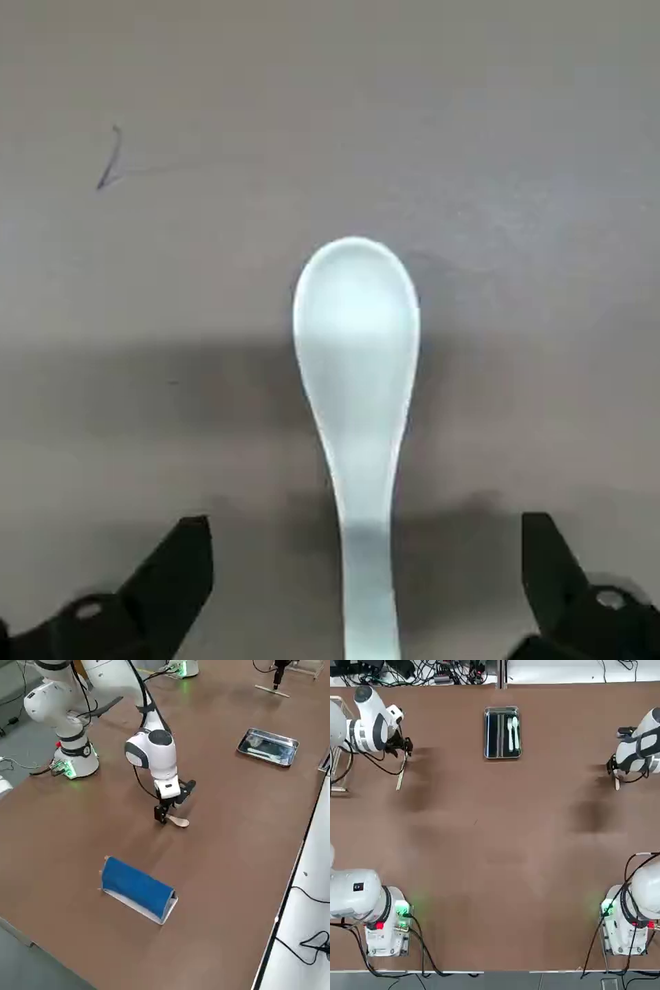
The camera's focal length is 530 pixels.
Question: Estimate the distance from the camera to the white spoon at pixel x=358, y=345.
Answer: Looks like 156 millimeters.

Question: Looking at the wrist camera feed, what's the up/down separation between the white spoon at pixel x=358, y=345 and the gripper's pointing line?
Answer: 50 millimeters up relative to the gripper axis.

